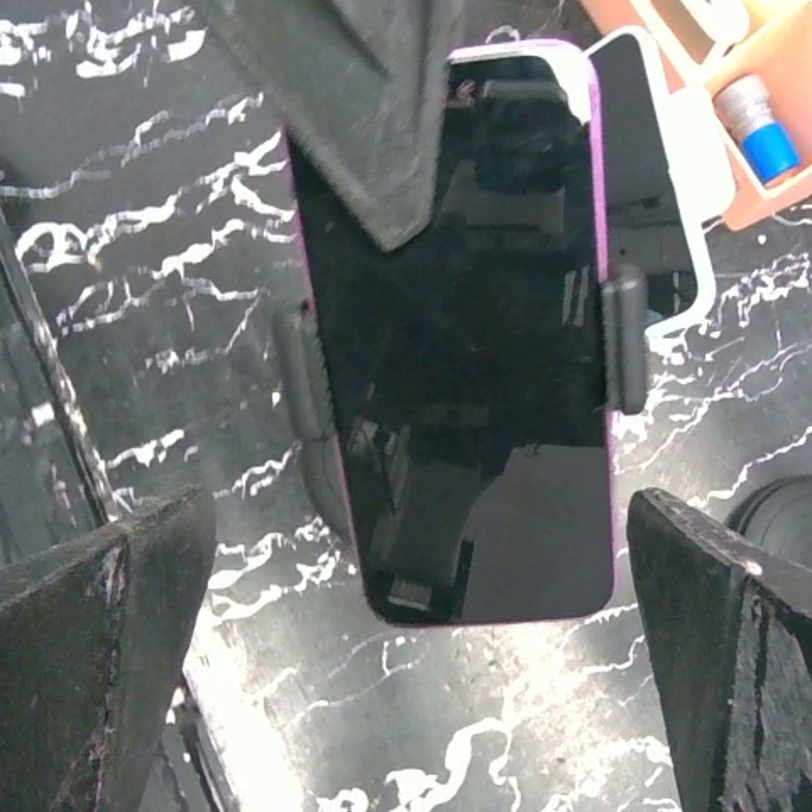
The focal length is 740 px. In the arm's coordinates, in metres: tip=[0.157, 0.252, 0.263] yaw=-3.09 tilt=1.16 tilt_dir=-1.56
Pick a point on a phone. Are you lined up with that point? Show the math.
Phone: at (462, 325)
Where the gripper would land if lowered straight down: (409, 529)
Gap right in the image ≈ 0.011 m
Gap up in the image ≈ 0.044 m
Image right, in the arm's axes = (cos(yaw), sin(yaw)) = (cos(-3.09), sin(-3.09)) = (-0.999, -0.052)
Image up, in the arm's axes = (-sin(yaw), cos(yaw)) = (0.052, -0.999)
Move = gap right · image right + gap up · image up = 0.011 · (-0.999, -0.052) + 0.044 · (0.052, -0.999) = (-0.009, -0.045) m
Goal = tip + move = (0.157, 0.252) + (-0.009, -0.045) = (0.148, 0.207) m
Length of the move = √((-0.009)² + (-0.045)²) = 0.046 m
Lined up (within 0.02 m)? 0.046 ≥ 0.02, so no
